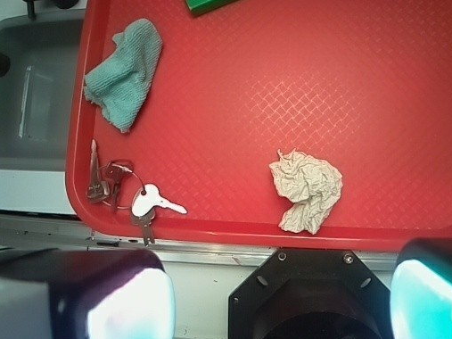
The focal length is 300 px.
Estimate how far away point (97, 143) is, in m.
0.30
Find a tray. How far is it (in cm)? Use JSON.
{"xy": [400, 77], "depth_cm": 29.8}
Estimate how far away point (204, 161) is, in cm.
29.3
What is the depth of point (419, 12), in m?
0.30
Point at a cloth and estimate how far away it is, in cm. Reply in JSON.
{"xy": [127, 72], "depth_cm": 27.1}
